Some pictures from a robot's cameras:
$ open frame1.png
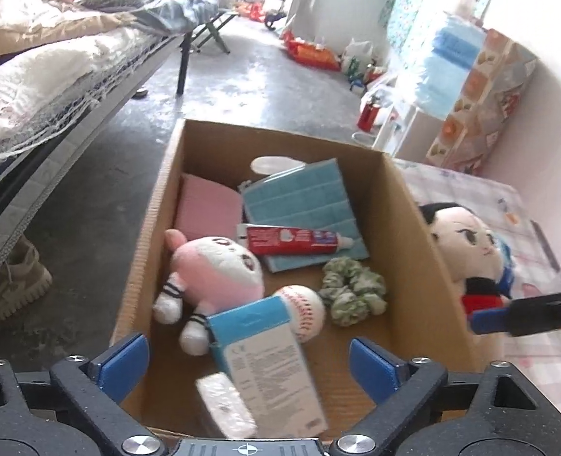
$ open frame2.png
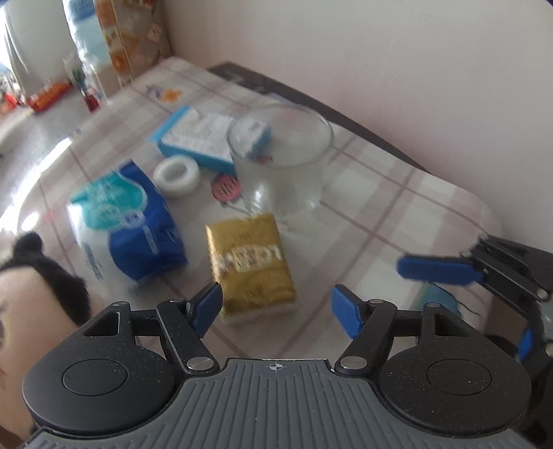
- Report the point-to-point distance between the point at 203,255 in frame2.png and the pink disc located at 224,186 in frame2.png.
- 7.2cm.
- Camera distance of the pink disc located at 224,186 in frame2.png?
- 23.9cm.
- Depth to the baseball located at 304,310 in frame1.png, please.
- 32.2cm.
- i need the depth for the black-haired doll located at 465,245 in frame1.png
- 38.6cm.
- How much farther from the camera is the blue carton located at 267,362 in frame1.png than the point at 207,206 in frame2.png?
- 4.7cm.
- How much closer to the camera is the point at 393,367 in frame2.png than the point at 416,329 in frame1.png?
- 28.4cm.
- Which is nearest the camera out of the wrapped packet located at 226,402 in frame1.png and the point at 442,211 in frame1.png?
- The wrapped packet located at 226,402 in frame1.png.
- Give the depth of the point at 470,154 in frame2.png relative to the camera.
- 32.0cm.
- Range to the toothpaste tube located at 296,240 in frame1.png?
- 42.6cm.
